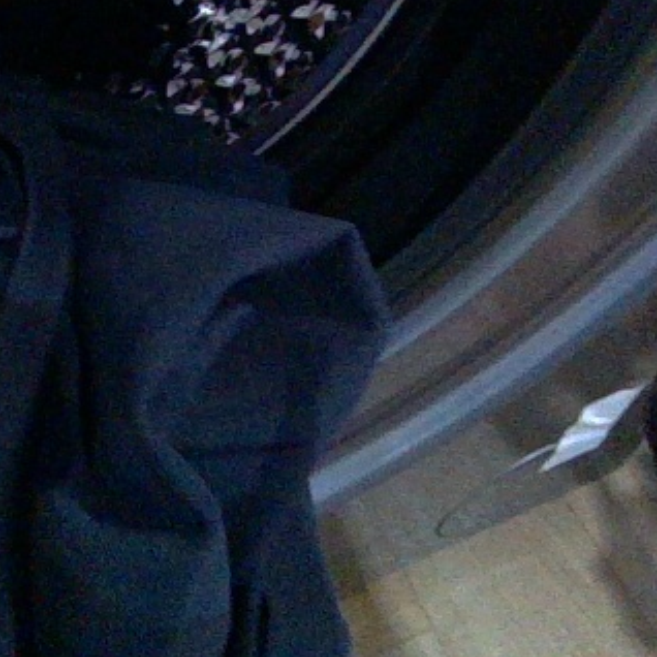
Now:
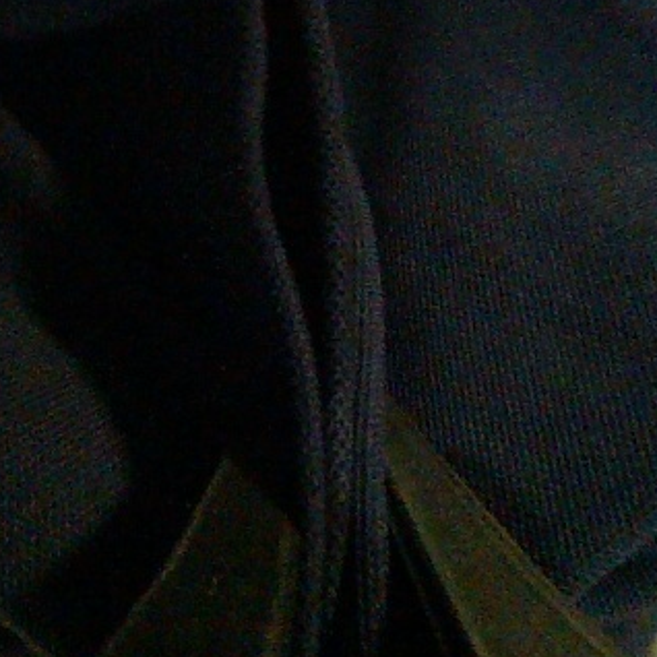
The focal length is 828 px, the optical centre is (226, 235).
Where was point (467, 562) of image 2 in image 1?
on the gripper
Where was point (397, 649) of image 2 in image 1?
on the gripper
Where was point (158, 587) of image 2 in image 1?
on the gripper
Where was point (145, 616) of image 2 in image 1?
on the gripper
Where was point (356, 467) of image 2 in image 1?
on the gripper
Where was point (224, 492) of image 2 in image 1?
on the gripper
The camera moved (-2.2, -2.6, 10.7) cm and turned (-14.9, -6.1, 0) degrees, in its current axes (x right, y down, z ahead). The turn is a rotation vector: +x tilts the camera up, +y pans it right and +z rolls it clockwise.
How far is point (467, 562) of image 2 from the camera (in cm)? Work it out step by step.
In image 1: it moves with the camera, so can't triangulate
Depth by eye ≈ 6.6 cm
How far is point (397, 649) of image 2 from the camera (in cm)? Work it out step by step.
In image 1: it moves with the camera, so can't triangulate
Depth by eye ≈ 7.0 cm
